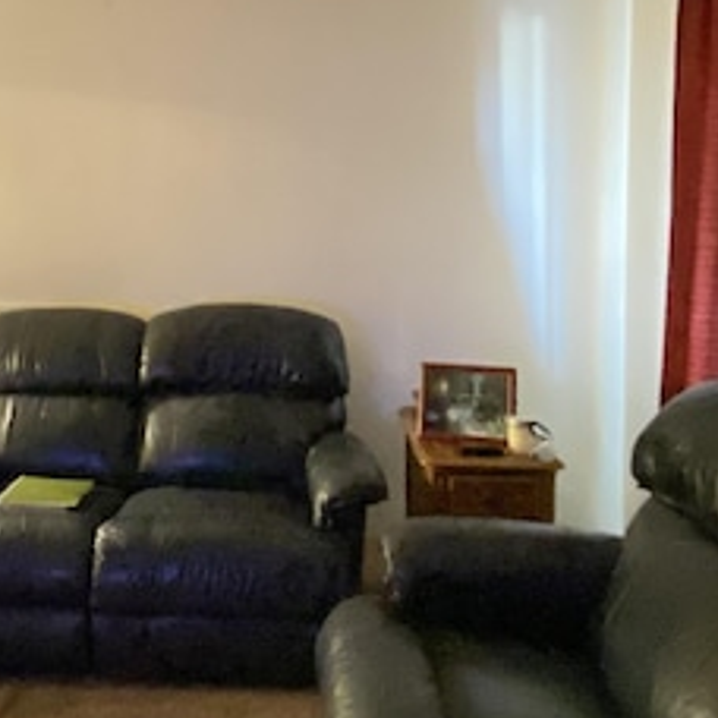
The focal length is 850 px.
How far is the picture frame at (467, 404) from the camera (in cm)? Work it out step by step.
Edge pixels: (418, 404), (517, 404)
Physical span ≈ 32.4 cm
Span in the image = 517 - 418 = 99 px
Distance = focal length × physical span / span in the image = 850 × 32.4 / 99 = 278.2 cm
